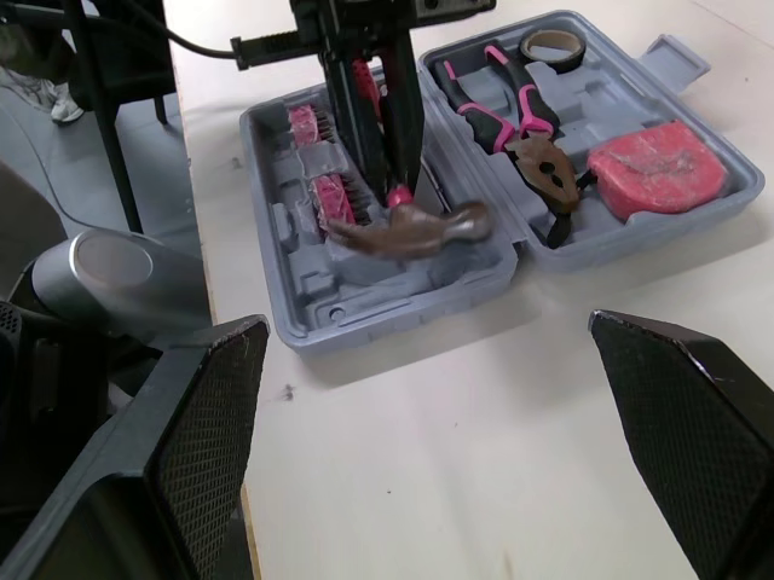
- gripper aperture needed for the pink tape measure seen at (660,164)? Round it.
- 6 cm
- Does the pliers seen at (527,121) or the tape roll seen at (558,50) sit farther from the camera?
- the tape roll
